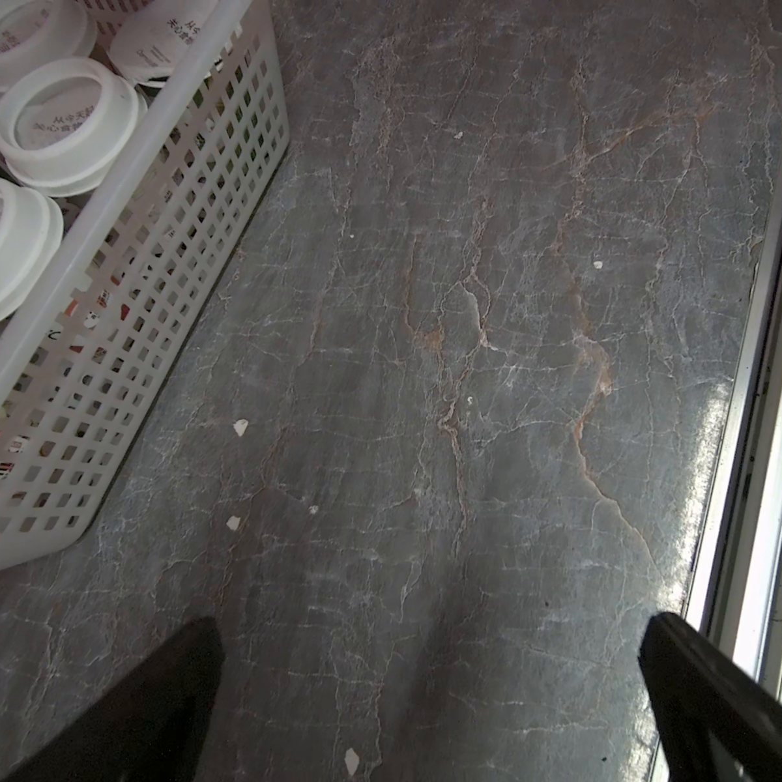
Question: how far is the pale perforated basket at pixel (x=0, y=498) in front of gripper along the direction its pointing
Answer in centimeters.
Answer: about 7.2 centimeters

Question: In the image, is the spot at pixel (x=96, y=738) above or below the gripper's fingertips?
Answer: below

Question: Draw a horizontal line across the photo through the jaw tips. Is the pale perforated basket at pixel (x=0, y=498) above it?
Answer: yes

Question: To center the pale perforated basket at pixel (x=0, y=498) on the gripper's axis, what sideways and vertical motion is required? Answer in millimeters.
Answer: 169 millimeters left / 25 millimeters down

